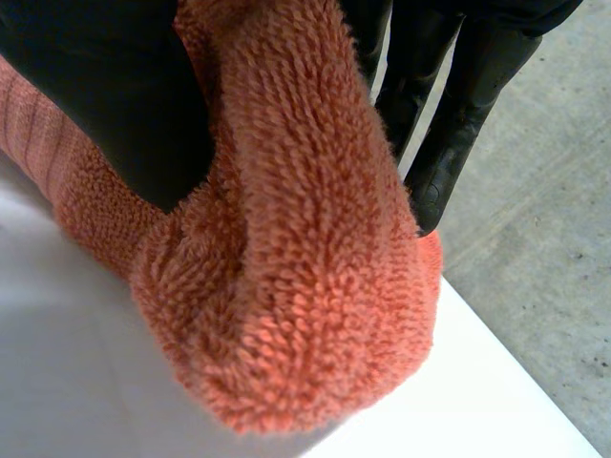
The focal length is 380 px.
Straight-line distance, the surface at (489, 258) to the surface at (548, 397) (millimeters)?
around 193 mm
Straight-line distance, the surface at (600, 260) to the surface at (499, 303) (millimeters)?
around 133 mm
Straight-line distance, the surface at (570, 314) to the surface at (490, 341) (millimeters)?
around 119 mm
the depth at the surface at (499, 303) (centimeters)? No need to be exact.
around 53 cm
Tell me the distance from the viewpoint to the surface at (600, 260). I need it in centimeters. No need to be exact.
around 48 cm
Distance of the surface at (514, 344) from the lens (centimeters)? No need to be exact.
around 52 cm
